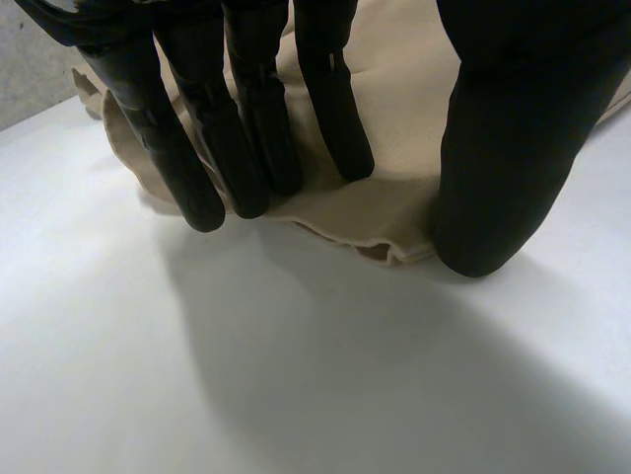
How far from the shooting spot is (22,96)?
0.55 metres

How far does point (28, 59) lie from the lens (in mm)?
534

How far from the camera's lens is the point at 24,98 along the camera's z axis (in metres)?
0.55

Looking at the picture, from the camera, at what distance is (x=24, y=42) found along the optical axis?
0.52 metres
